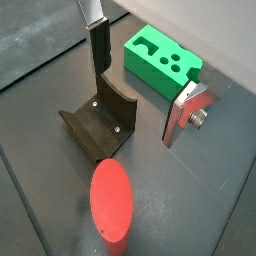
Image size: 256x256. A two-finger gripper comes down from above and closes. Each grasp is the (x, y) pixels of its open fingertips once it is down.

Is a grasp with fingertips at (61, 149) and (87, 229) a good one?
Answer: No

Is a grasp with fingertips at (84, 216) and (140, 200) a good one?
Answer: Yes

